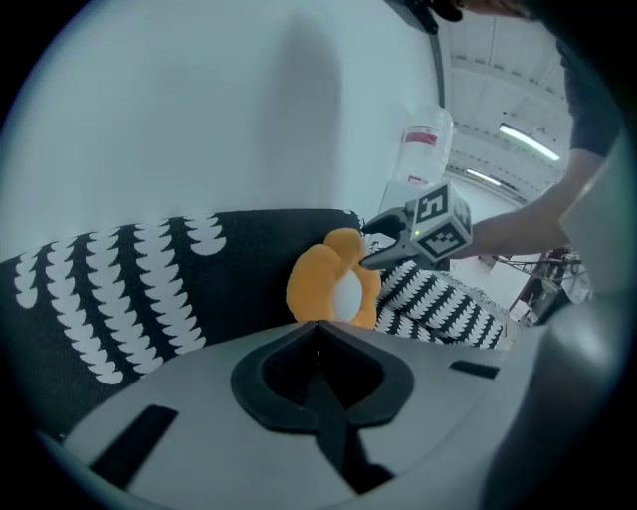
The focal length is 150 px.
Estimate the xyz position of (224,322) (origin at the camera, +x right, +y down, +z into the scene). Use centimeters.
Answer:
(-13.4, 10.5, 18.5)

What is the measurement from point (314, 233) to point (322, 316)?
0.17 m

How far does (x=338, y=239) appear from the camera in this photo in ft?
0.99

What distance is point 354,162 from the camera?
434mm

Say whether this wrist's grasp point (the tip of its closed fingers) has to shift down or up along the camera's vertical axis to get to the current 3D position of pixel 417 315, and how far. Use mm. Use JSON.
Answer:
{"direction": "down", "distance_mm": 155}

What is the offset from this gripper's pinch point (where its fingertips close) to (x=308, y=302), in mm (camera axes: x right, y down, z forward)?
(-23, 33, 127)

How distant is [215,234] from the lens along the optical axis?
0.18 meters

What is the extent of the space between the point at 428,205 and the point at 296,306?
253 millimetres

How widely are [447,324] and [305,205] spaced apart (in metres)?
0.53

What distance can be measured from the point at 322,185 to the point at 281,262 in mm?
237

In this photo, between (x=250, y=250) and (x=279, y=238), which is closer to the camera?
(x=250, y=250)

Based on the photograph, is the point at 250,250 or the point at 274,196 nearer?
the point at 250,250

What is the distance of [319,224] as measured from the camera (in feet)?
1.12

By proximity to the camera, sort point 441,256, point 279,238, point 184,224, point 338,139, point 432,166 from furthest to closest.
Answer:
1. point 432,166
2. point 338,139
3. point 279,238
4. point 441,256
5. point 184,224

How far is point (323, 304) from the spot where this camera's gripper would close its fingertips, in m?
0.14

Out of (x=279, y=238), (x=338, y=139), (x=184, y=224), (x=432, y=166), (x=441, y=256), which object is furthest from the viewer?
(x=432, y=166)

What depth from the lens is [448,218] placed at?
0.14 meters

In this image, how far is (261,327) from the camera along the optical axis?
226 millimetres

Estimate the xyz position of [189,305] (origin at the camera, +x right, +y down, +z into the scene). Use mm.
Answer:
(-162, 71, 150)

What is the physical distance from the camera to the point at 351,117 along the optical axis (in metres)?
0.33

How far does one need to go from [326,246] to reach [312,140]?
9.21 inches

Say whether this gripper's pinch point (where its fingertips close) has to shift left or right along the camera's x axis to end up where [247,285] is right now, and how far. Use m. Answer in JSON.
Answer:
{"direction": "left", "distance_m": 0.114}

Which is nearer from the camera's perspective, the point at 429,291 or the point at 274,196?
the point at 274,196

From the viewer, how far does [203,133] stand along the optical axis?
0.15m

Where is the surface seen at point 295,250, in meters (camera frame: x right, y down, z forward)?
(-0.041, 0.002, 0.280)

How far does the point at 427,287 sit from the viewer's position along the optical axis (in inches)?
15.87

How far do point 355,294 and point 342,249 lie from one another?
12.2cm
